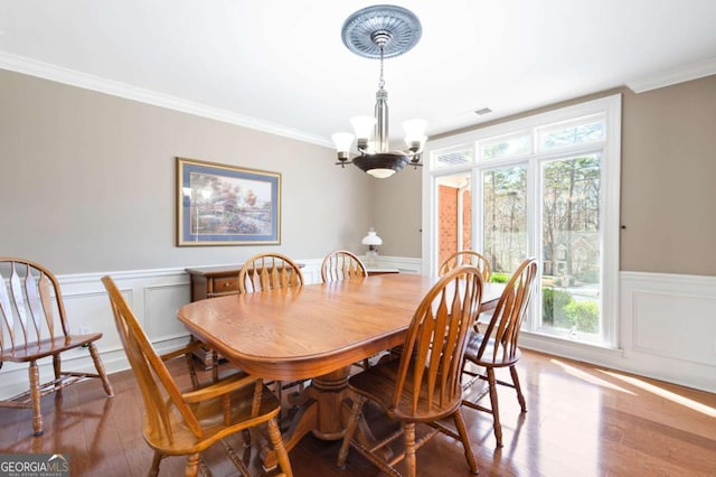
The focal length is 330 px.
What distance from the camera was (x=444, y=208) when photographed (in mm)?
4199

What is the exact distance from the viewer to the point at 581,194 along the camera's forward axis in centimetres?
311

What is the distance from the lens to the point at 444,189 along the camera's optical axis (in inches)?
166

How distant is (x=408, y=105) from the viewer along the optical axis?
3.24 metres

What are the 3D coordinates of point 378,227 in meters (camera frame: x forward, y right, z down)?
(4.84, 0.31, -0.16)

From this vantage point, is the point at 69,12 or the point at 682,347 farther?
the point at 682,347

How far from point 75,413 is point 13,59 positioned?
2510 mm

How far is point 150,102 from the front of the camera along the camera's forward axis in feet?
9.66

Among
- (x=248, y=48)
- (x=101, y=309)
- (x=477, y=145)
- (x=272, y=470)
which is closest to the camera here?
(x=272, y=470)

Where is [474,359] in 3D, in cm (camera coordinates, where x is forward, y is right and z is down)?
(184, 66, 68)

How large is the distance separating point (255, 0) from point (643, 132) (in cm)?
314

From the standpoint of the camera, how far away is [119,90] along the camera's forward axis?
277 cm

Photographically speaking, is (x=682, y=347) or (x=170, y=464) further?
(x=682, y=347)

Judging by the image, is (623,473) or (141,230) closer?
(623,473)

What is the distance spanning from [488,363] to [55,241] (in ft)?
10.6

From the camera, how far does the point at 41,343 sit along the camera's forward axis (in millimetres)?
2182

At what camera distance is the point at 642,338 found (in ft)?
9.02

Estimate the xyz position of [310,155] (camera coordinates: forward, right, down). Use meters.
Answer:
(4.18, -0.61, -1.07)

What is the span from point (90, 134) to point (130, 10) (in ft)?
4.20

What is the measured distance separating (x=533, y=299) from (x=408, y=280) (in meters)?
1.57

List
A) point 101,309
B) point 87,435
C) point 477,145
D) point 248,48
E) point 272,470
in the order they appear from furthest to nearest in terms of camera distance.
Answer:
point 477,145 → point 101,309 → point 248,48 → point 87,435 → point 272,470

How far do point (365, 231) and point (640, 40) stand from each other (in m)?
3.42

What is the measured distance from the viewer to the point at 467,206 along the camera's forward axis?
3988 mm
